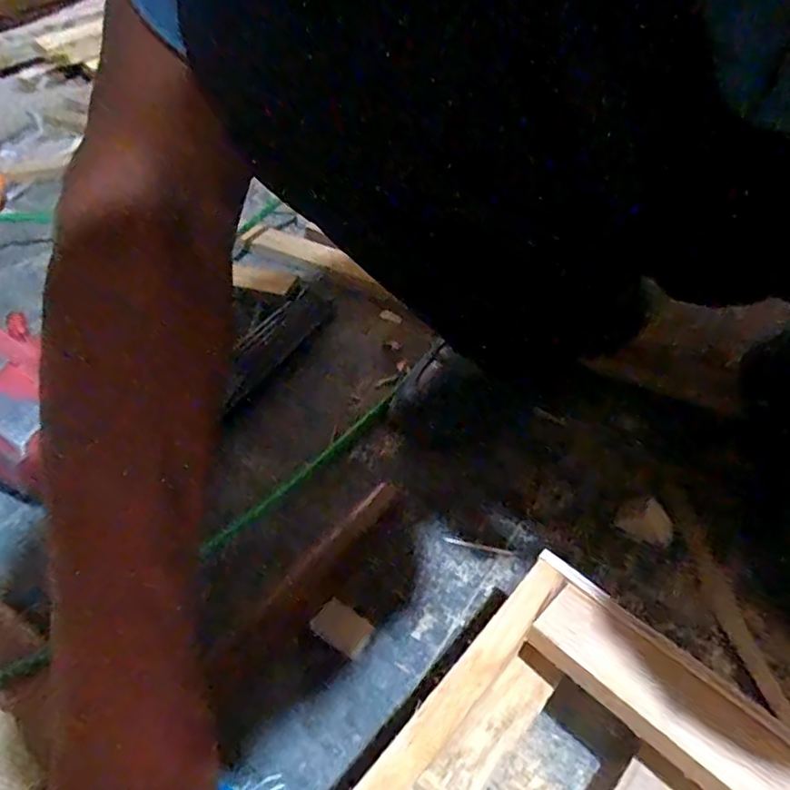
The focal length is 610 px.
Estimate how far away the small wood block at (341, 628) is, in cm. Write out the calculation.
Endpoints: (318, 611), (366, 646)
True span ≈ 3.8 cm
Span in the image = sqrt((366 - 318)^2 + (646 - 611)^2) = 59 px
Distance = focal length * true span / span in the image = 610 * 3.8 / 59 = 39.3 cm
